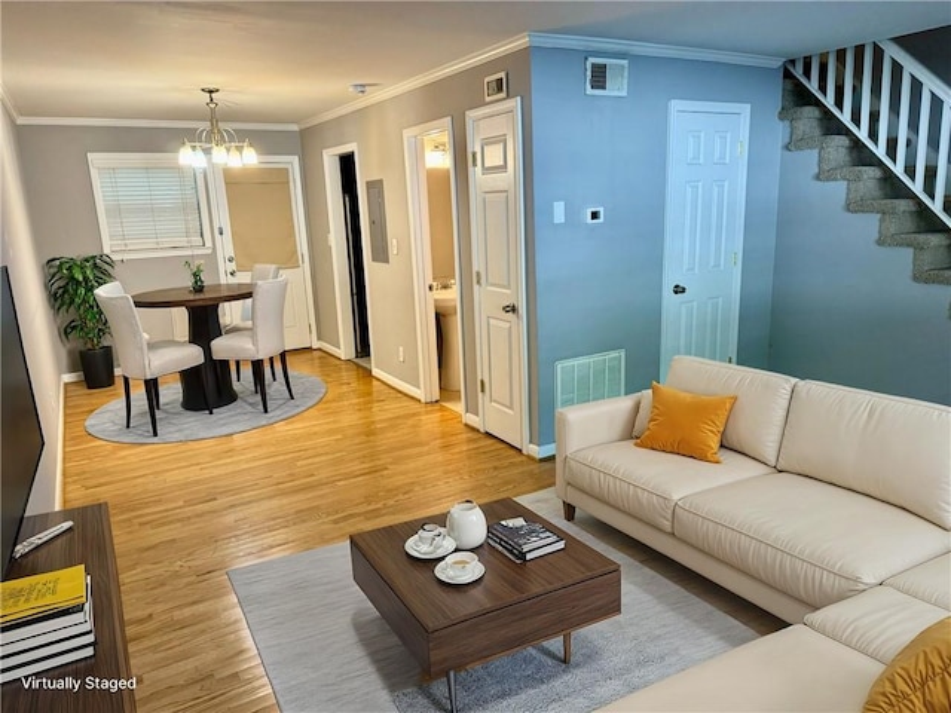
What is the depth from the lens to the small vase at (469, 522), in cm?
225.6
